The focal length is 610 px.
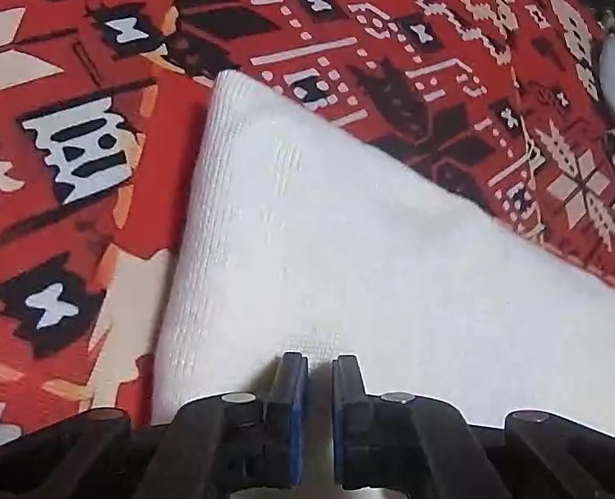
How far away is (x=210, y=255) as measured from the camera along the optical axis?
0.170m

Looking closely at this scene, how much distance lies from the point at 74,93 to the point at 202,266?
0.247 ft

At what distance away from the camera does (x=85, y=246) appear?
0.570 ft

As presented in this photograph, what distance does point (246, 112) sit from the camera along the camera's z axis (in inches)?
7.48

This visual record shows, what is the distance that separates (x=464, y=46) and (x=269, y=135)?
21.5 centimetres

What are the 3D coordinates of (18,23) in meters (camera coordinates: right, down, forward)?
(-0.099, -0.076, 0.181)

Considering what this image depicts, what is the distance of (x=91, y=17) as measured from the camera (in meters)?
0.200

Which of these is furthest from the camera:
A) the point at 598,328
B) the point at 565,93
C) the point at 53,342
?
the point at 565,93

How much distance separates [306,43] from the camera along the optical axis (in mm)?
266

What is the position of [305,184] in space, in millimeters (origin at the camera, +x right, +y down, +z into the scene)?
(-1, -20, 190)

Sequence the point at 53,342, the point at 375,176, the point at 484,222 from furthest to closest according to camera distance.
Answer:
the point at 484,222 → the point at 375,176 → the point at 53,342

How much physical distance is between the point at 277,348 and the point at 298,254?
29 millimetres

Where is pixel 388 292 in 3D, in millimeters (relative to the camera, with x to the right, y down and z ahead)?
(26, 14, 196)

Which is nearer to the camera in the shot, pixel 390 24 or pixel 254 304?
pixel 254 304

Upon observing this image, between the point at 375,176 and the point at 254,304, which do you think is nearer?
the point at 254,304

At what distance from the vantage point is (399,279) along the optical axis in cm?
20.1

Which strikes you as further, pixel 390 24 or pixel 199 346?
pixel 390 24

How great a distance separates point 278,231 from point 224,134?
35 mm

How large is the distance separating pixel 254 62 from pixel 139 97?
5.9 cm

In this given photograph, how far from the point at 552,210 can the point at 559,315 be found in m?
0.101

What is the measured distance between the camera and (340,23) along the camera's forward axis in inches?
11.25

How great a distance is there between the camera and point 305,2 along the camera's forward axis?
0.906 feet

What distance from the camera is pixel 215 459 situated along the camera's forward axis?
84mm
